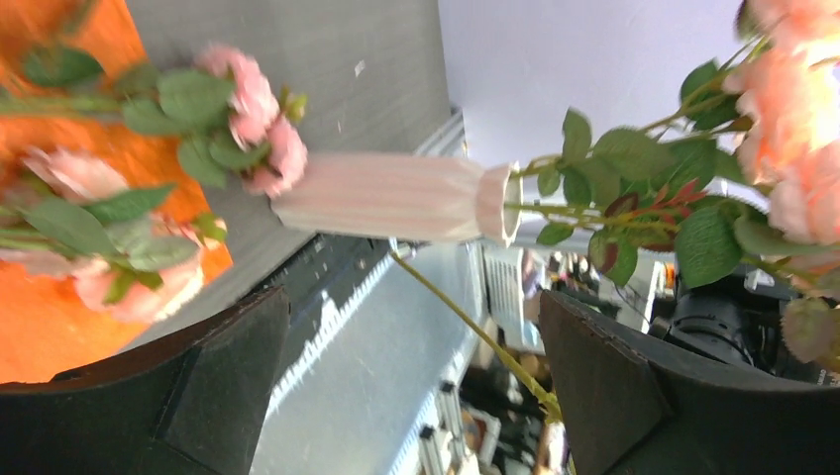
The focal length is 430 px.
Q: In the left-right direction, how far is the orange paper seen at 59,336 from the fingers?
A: left: 0.234 m
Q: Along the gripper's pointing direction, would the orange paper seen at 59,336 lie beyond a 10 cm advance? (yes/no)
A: no
